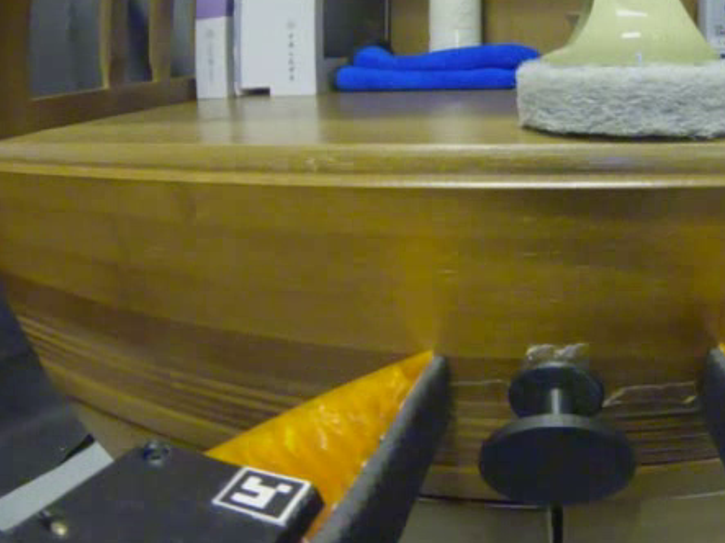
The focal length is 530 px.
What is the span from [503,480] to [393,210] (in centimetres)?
8.3

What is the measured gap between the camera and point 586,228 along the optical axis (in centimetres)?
11.9

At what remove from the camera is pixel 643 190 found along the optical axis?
11.0cm

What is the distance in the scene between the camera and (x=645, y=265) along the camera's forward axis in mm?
119

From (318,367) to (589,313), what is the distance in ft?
0.29

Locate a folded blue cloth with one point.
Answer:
(434,69)

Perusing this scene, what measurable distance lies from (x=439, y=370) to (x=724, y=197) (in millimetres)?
93

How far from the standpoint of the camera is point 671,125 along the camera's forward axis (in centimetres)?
11.6

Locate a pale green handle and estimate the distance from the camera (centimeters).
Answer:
[634, 66], 11.6 centimeters

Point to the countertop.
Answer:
(369, 131)

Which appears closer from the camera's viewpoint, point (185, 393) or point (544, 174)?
point (544, 174)

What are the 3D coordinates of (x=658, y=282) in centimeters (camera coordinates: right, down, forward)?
(7.4, 0.5, 11.9)

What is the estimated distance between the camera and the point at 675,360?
0.13 m

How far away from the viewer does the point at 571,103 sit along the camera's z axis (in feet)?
0.42

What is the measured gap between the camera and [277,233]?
15.1 centimetres

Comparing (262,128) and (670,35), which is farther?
(262,128)

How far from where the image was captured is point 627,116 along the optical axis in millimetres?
121

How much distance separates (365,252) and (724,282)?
96 mm

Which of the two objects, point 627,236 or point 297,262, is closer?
point 627,236

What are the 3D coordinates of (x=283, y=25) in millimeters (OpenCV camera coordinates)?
(-66, -179, 319)
